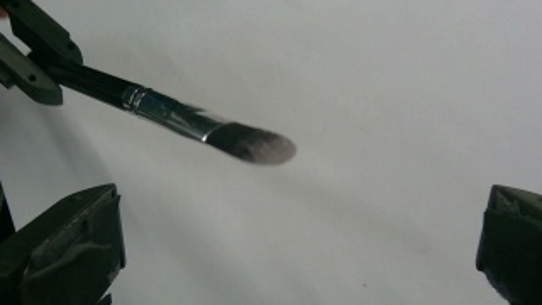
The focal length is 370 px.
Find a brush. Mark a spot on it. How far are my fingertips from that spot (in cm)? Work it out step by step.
Where the fingertips would meet: at (292, 202), depth ≈ 11.2 cm
Brush: at (258, 146), depth ≈ 11.7 cm
Forward = object depth - fingertip depth = 11.7 - 11.2 = 0.5 cm
Right of the fingertips ≈ -1.0 cm
Down from the fingertips ≈ -1.7 cm
Distance = √(forward² + right² + down²) = √(0.5² + (-1.0)² + (-1.7)²) = 2.0 cm
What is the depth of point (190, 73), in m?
0.28
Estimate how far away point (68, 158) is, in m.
0.26
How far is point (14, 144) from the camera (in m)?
0.27
